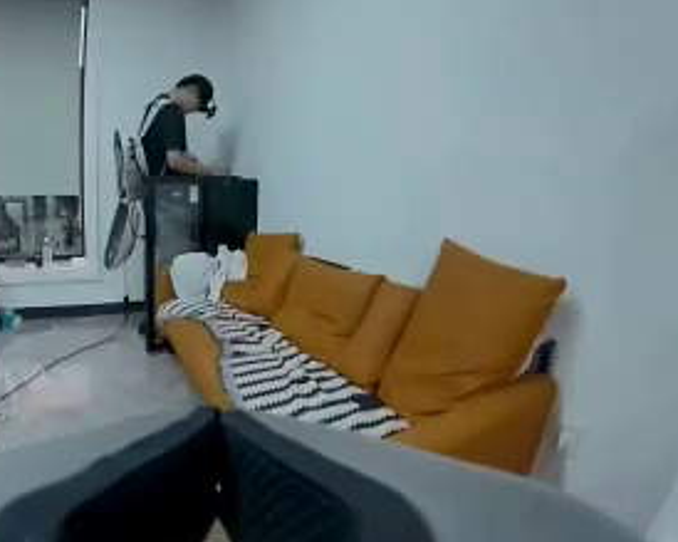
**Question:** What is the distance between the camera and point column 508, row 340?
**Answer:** 103 centimeters.

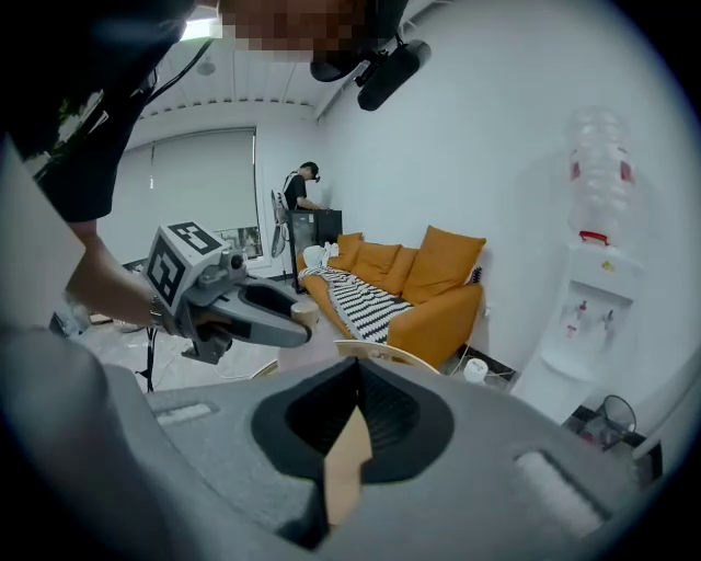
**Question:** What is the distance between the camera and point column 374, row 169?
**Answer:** 153 centimeters.

